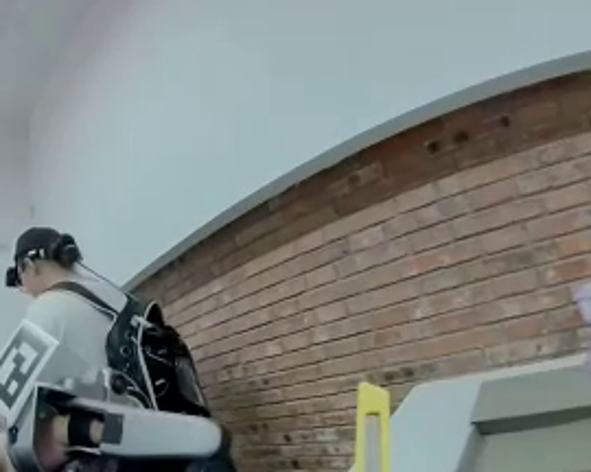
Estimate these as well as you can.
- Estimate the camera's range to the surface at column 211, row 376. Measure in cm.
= 129.4
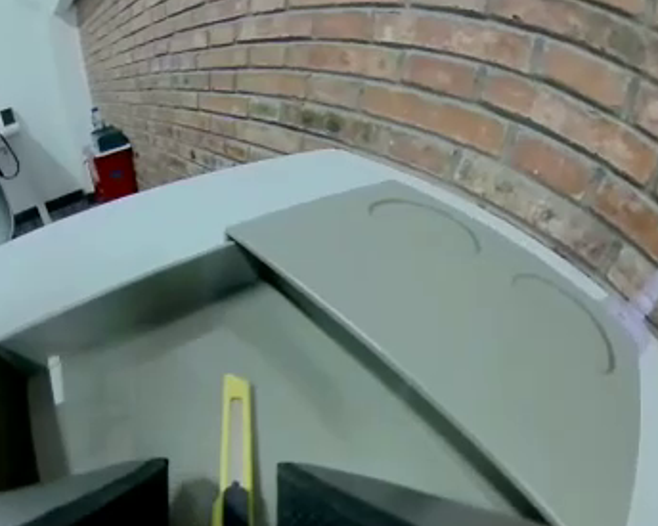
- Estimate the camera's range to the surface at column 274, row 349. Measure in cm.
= 15.3
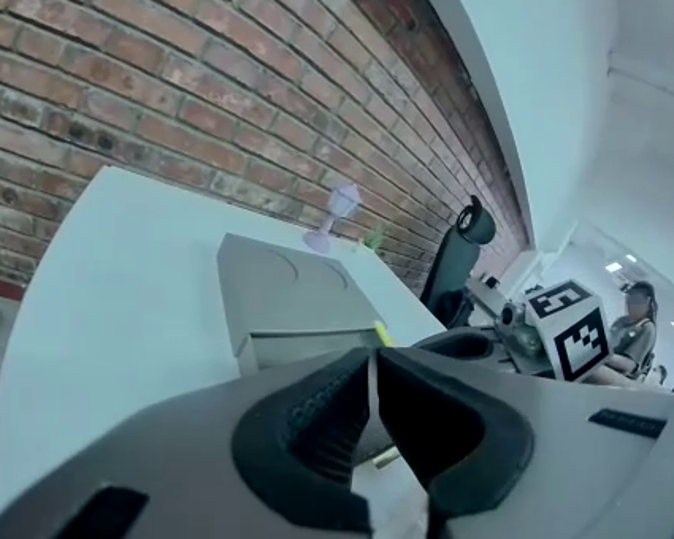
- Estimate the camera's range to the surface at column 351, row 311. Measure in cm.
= 37.5
